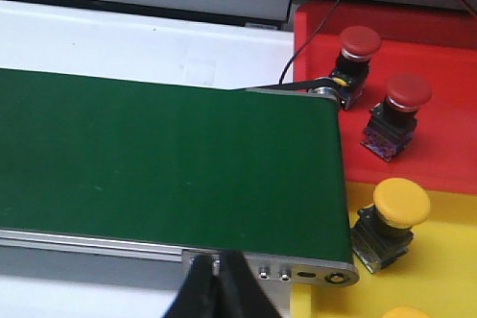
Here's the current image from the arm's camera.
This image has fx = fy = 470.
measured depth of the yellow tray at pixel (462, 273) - 370 millimeters
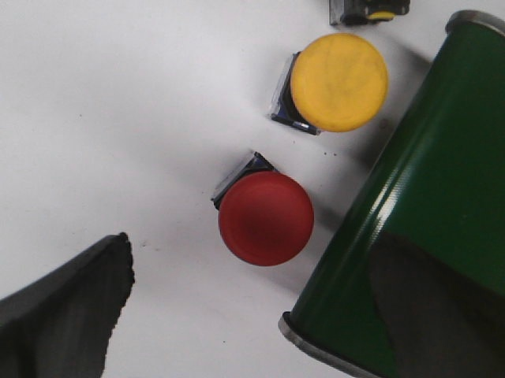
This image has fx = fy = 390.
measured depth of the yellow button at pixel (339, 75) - 149 millimeters
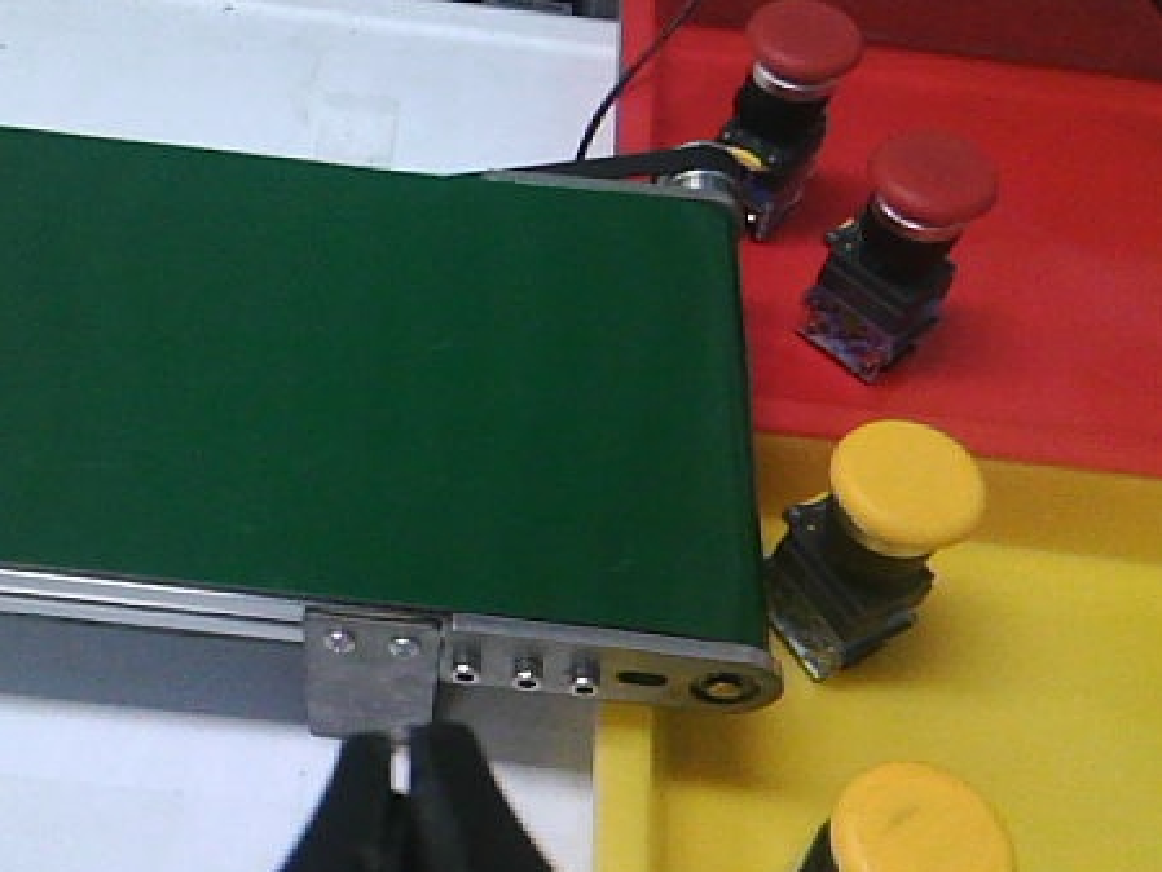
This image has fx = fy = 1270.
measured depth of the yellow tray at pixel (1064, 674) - 372 millimeters
